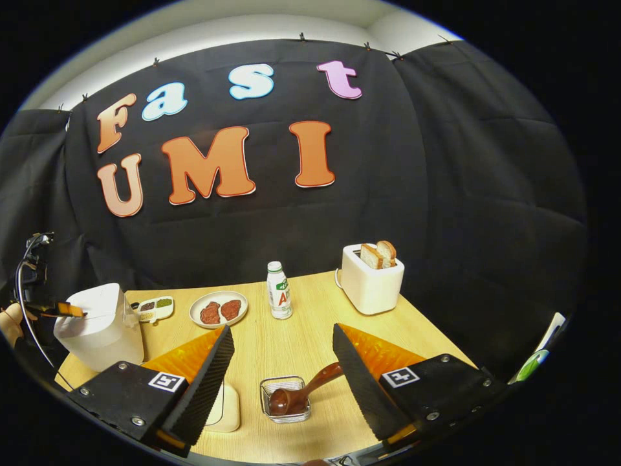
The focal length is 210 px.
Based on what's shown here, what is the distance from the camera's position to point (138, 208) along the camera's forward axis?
683 mm

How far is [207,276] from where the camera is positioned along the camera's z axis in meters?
0.840

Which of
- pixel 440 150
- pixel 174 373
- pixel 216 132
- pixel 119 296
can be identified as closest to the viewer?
pixel 174 373

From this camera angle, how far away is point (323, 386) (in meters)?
0.309

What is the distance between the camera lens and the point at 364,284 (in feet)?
1.684

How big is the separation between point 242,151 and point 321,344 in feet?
2.536

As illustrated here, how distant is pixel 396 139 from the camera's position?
81.0 centimetres

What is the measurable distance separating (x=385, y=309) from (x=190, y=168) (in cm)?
88.5

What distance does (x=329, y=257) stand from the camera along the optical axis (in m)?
0.918

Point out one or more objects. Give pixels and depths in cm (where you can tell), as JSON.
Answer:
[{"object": "wooden table", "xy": [309, 337], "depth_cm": 47.3}, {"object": "cream container", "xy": [225, 408]}, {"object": "cooker", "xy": [99, 323]}, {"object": "toaster", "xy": [372, 281], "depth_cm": 49.3}, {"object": "bottle", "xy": [279, 298], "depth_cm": 52.5}, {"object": "small sauce dish", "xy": [154, 307], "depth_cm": 56.4}]

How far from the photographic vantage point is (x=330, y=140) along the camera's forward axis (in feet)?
2.515

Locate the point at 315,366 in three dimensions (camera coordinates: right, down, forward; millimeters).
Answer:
(26, 330, 372)

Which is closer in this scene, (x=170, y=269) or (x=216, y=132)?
(x=216, y=132)

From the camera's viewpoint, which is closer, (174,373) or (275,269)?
(174,373)

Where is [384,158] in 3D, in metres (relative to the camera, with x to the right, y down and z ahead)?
(0.338, -0.366, 0.829)

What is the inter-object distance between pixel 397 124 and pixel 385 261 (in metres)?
0.738

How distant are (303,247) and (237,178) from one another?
42.2cm

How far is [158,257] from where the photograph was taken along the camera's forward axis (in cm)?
76.7
